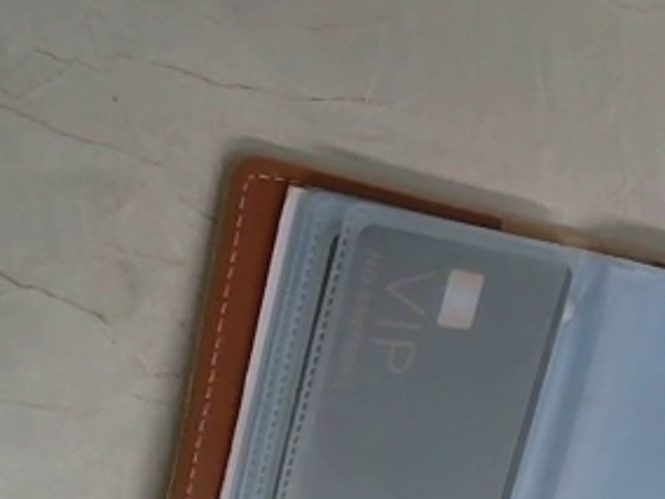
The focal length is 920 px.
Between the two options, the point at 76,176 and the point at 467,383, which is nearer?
the point at 76,176

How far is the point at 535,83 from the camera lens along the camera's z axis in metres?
0.187

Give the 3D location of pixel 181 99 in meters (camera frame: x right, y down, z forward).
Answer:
(-0.024, -0.024, 0.154)

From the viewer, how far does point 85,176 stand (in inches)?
5.88

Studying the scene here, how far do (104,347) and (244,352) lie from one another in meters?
0.024

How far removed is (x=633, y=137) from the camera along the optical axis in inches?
7.94

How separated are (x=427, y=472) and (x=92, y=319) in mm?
70

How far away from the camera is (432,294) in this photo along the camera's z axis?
17.1 centimetres

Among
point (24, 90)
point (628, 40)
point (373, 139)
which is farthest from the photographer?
point (628, 40)

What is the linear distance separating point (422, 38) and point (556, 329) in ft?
0.209

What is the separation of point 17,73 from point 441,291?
0.080 m

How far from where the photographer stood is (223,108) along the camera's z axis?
0.158m

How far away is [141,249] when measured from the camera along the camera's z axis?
155mm

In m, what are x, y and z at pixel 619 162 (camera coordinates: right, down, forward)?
(0.062, -0.019, 0.201)

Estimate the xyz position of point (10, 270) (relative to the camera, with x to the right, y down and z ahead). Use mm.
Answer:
(-50, 4, 146)

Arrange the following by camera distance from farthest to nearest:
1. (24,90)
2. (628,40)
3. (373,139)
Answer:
(628,40), (373,139), (24,90)

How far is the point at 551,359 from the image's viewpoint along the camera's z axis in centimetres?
18.9

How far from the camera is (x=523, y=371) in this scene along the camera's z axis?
0.186 m

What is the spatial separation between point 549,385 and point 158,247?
0.284ft

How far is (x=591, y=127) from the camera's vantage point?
196 millimetres

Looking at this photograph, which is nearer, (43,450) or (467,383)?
(43,450)

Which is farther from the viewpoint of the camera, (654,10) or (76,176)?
(654,10)

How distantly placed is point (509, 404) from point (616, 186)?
5.5 cm
